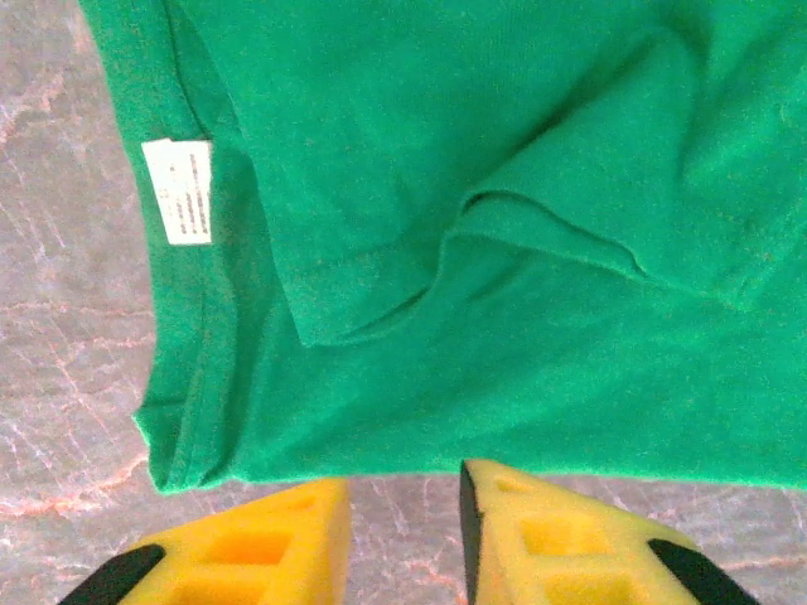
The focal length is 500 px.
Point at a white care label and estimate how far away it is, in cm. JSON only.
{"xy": [178, 163], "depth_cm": 14.9}
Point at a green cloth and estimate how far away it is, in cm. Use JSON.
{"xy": [508, 223], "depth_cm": 13.3}
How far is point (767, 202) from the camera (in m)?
0.130
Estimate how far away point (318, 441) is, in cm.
16.8
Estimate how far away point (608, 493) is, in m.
0.169
